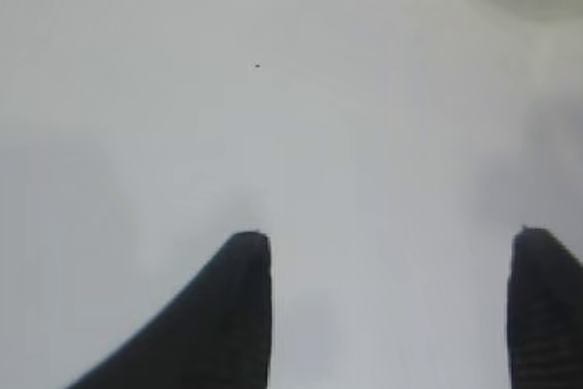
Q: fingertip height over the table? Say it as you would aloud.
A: seventeen centimetres
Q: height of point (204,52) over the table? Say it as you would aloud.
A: zero centimetres
